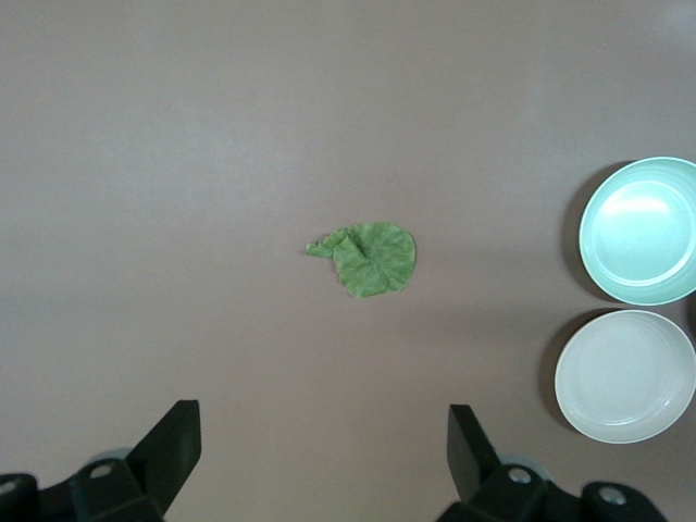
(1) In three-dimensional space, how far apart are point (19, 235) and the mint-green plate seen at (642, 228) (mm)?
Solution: 872 mm
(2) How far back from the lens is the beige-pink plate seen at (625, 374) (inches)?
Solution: 23.8 in
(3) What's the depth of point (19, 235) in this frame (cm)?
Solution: 59.6 cm
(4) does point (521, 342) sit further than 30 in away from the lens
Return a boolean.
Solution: false
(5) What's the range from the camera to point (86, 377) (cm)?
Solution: 62.6 cm
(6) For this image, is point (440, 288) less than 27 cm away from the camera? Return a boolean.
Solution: false
